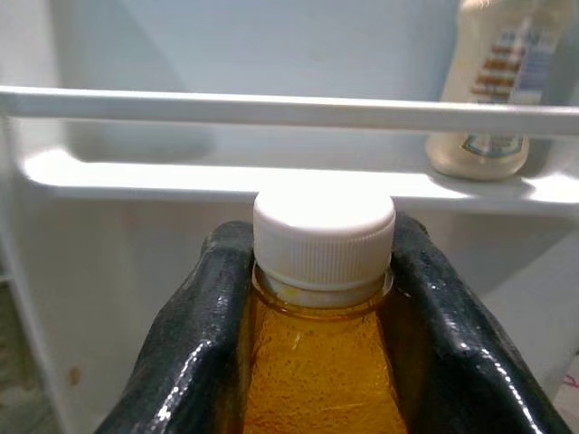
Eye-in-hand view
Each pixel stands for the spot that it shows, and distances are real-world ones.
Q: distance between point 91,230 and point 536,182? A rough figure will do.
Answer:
11 inches
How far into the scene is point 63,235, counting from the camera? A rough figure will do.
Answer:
9 inches
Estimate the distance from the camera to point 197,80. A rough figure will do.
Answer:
10 inches
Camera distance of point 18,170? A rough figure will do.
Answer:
8 inches
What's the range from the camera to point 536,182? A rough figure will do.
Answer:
9 inches
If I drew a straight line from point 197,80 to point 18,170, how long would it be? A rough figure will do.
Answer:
5 inches
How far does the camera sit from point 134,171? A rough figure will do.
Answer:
9 inches
